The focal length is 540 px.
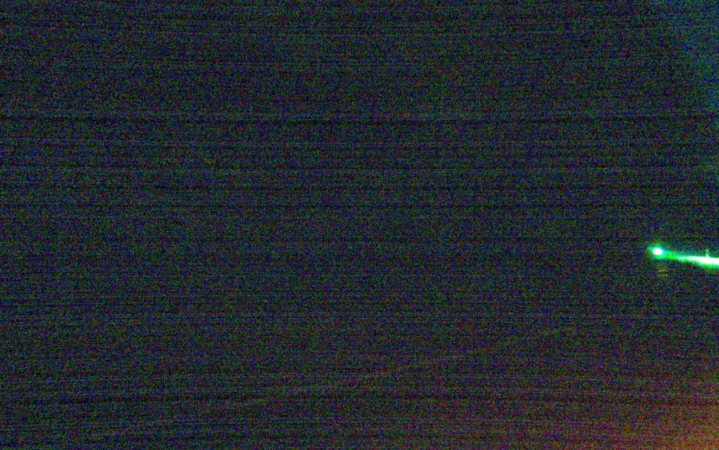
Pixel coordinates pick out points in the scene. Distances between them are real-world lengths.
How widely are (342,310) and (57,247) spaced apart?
4796 millimetres

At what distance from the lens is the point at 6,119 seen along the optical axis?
281 inches

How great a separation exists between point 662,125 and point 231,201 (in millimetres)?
22327

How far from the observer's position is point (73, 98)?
7.73m

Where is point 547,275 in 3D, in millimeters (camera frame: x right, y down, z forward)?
(6028, 1545, 17402)

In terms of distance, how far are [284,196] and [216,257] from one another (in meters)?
3.10

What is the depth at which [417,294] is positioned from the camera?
11.4m

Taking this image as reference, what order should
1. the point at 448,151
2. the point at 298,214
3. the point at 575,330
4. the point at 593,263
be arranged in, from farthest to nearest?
the point at 593,263, the point at 448,151, the point at 298,214, the point at 575,330

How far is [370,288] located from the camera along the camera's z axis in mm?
11698

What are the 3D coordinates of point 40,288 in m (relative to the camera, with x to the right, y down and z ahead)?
(-4.74, 0.91, 7.90)

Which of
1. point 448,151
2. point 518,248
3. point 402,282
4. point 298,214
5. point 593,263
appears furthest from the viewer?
point 593,263

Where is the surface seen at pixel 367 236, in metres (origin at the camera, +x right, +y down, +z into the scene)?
(0.19, 0.27, 12.53)

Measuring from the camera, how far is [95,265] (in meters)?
8.42

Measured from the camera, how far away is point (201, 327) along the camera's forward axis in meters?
7.07

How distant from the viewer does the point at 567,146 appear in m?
17.0

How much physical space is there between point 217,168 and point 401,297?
14.9 feet

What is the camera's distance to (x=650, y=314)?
1208cm

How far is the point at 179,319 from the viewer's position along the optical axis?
7.08 m

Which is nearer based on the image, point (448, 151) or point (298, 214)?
point (298, 214)

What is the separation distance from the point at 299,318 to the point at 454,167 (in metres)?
6.93

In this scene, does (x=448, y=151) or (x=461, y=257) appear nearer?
(x=461, y=257)

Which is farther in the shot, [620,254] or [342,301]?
[620,254]

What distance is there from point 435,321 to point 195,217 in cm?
477
